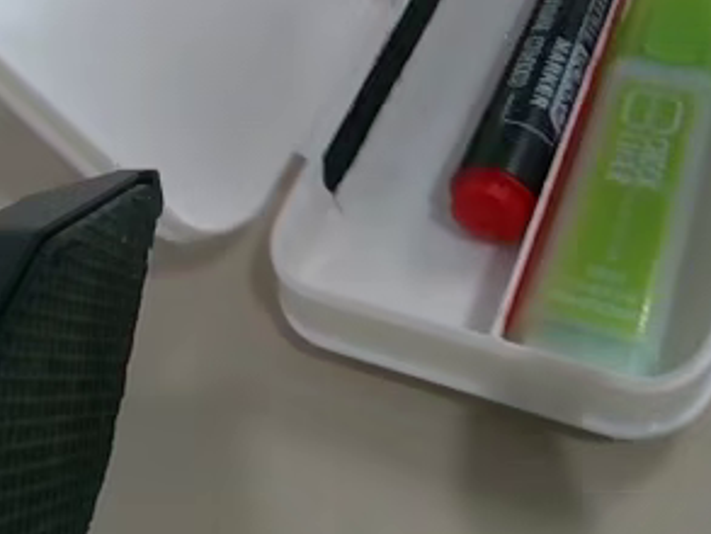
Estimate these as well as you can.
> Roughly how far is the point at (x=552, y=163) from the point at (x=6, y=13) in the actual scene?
4.3 inches.
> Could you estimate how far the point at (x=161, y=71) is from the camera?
7.6 inches.
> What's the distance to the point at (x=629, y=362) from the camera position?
6.7 inches.
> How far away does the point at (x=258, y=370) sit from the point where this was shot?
7.4 inches.
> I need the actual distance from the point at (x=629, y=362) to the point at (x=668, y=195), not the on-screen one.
1.6 inches.
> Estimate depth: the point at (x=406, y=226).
8.2 inches.
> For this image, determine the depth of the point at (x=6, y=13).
6.7 inches.
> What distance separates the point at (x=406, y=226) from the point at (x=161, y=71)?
2.4 inches.
